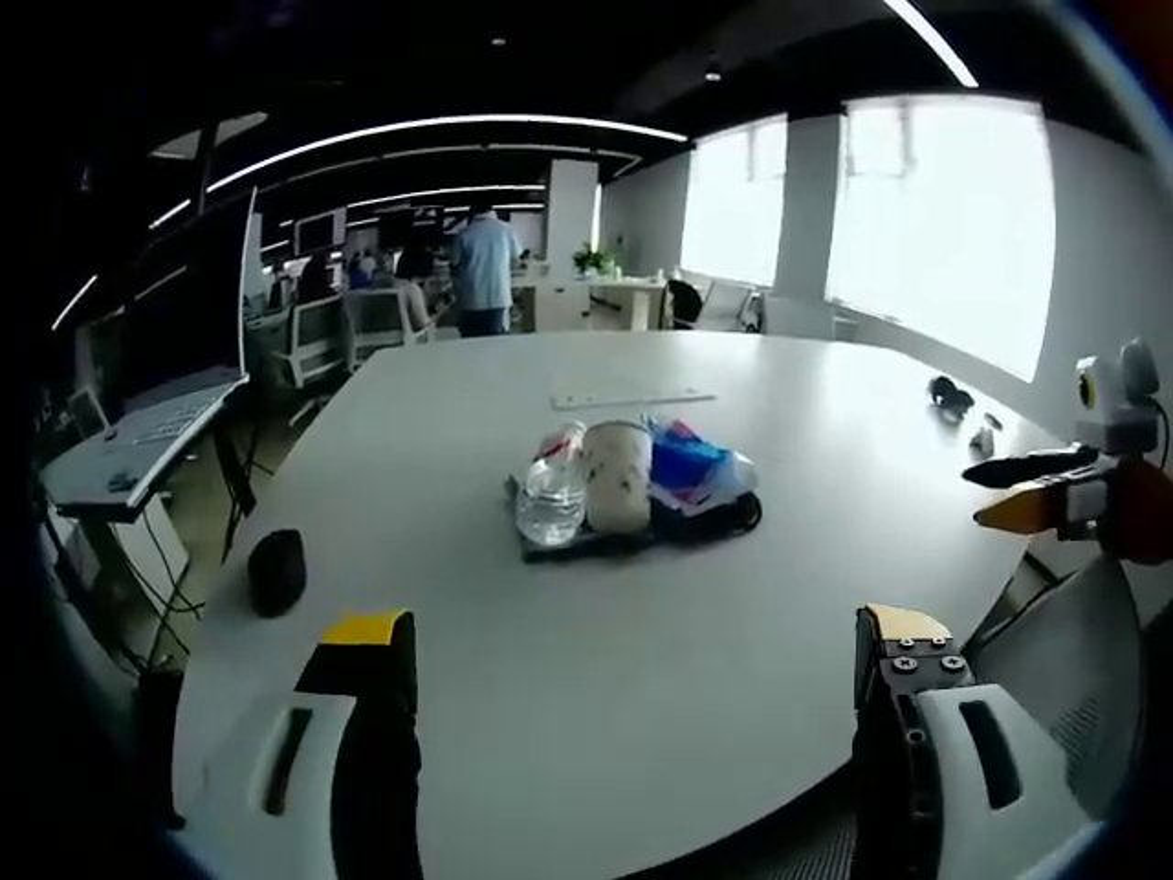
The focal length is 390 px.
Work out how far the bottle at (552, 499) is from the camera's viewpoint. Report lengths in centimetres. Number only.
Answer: 32.9
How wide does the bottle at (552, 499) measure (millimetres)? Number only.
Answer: 56
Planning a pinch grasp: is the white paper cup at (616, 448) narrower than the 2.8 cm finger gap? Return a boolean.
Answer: false
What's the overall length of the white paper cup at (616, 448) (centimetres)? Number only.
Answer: 9.4
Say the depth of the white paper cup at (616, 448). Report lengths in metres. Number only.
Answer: 0.330
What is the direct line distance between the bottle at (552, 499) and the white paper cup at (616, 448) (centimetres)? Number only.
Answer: 7.1
